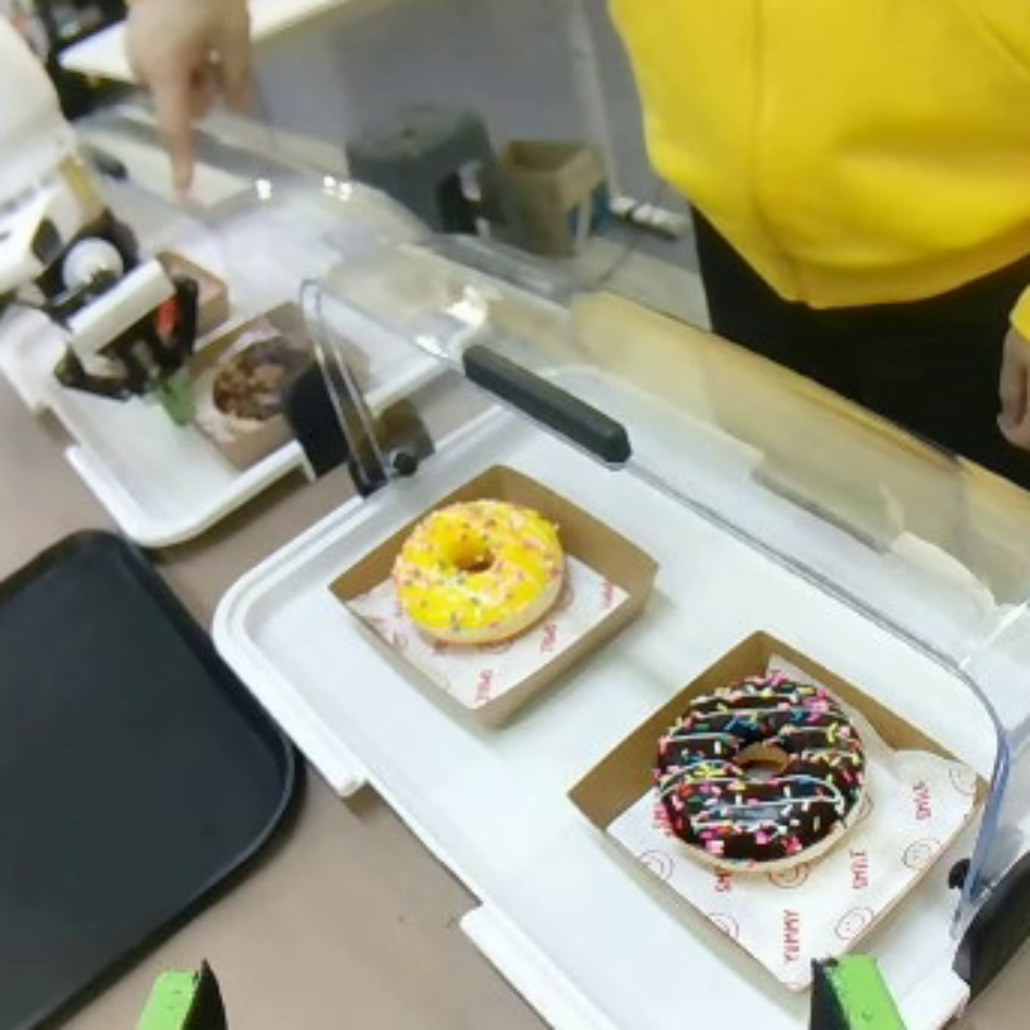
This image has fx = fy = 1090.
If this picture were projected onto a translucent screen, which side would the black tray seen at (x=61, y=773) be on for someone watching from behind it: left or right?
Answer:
Right
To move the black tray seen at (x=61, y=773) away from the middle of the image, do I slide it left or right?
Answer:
Left
